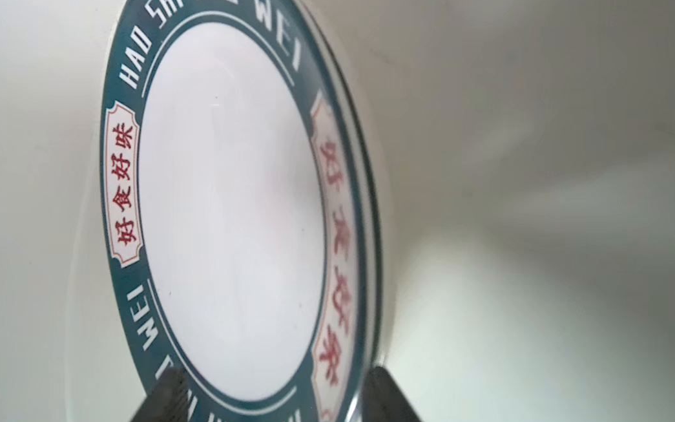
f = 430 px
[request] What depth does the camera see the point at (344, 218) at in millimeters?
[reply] Approximately 108 millimeters.
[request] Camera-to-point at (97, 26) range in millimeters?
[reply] Approximately 201 millimeters.
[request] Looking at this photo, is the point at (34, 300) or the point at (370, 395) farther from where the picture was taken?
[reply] The point at (34, 300).
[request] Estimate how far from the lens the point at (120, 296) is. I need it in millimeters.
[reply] Approximately 217 millimeters.
